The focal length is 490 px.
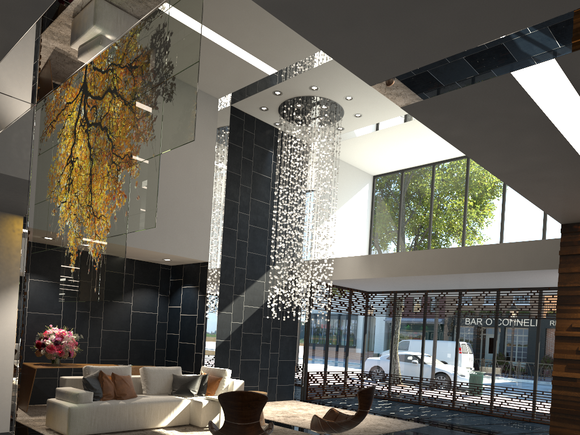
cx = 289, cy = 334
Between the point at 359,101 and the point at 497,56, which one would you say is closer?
the point at 497,56

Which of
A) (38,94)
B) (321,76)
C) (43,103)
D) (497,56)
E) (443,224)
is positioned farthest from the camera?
(443,224)

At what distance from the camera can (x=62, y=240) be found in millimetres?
5031

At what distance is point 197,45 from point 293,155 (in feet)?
25.4

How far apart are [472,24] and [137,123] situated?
288 cm

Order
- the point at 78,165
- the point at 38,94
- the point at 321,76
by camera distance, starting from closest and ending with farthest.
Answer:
the point at 38,94
the point at 78,165
the point at 321,76

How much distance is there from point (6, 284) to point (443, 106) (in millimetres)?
2797

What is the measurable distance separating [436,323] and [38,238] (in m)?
8.92

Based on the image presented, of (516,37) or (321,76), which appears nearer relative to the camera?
(516,37)

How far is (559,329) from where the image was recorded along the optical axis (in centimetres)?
509

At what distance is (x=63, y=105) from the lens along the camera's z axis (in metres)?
5.18

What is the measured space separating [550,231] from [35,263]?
9917 mm

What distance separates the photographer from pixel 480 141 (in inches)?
126

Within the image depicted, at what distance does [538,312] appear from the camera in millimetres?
10070

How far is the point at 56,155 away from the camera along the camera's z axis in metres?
5.25

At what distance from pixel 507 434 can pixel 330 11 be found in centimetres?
796

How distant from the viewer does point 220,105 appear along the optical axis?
30.9ft

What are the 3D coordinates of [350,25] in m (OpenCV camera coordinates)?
(0.26, -1.33, 2.11)

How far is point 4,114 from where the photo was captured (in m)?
2.95

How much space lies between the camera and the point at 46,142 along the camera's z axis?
5.47 metres

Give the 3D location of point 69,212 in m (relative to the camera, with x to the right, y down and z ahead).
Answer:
(-2.22, -1.24, 4.92)

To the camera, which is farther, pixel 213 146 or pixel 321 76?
pixel 213 146

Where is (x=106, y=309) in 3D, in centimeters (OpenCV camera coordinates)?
(-349, -48, 930)
